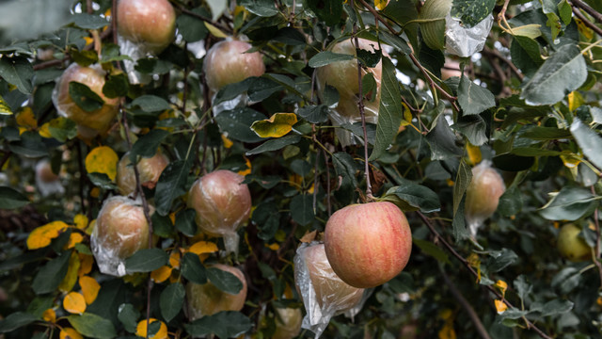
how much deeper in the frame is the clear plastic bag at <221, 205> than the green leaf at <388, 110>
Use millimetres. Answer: 226 mm
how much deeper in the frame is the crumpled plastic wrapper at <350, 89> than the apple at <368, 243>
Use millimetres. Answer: 145 mm
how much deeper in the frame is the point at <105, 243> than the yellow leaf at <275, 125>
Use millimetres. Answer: 215 mm
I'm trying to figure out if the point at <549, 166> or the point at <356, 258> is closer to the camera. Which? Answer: The point at <356, 258>
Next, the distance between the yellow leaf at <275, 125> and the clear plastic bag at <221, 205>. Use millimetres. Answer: 205 mm
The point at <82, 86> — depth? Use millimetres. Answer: 938 mm
